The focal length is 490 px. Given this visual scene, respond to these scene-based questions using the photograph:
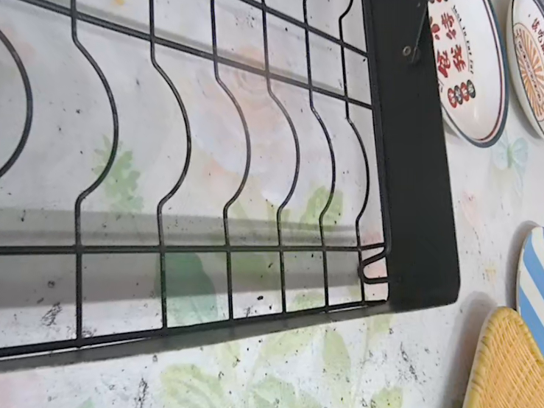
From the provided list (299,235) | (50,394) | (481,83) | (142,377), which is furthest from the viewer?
(481,83)

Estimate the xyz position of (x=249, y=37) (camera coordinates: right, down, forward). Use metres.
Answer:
(-0.013, -0.089, 0.288)

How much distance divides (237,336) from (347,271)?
0.342ft

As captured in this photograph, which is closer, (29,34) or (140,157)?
(29,34)

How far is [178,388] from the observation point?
0.760 feet

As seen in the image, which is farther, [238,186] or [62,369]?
[238,186]

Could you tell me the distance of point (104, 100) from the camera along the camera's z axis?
8.78 inches

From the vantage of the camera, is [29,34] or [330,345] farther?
[330,345]

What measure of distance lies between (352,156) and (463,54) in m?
0.24

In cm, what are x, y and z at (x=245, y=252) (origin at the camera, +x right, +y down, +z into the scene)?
(-1.4, 2.5, 27.0)

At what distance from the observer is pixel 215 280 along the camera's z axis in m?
0.25

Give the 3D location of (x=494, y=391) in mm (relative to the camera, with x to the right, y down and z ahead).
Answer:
(185, 145, 404)

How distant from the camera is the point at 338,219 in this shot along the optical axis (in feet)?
1.08

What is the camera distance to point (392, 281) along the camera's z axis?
323 millimetres

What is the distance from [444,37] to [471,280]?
221mm

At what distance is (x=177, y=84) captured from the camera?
9.86 inches

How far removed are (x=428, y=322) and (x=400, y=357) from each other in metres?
0.05

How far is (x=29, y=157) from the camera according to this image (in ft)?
0.66

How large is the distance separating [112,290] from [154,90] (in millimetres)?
91

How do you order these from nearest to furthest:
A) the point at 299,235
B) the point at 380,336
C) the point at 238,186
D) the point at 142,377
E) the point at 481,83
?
the point at 142,377 < the point at 238,186 < the point at 299,235 < the point at 380,336 < the point at 481,83

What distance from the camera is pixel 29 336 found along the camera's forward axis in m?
0.19

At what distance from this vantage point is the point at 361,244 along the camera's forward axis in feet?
1.12

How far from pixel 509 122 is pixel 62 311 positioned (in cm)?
55.3
